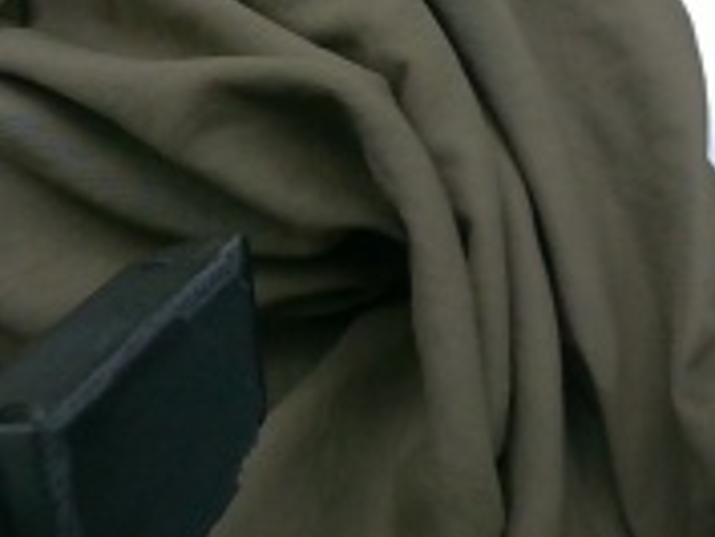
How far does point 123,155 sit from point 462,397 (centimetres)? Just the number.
5.6
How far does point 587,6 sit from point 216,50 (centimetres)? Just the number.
6.0
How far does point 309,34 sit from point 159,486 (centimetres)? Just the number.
6.0
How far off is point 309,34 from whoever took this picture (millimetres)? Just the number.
114
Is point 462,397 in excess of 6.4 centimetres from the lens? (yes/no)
Yes.
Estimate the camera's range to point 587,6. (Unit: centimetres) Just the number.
13.8
